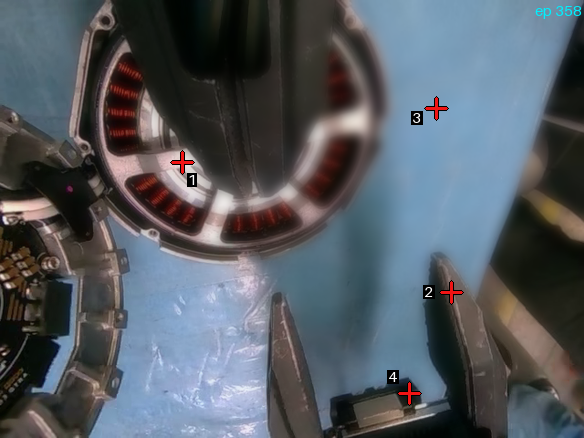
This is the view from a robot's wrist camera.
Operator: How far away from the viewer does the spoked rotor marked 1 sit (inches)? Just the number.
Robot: 4.3
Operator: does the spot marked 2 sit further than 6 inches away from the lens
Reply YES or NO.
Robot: NO
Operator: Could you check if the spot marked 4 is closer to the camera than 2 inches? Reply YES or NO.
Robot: NO
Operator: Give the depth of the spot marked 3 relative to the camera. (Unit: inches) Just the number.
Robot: 6.1
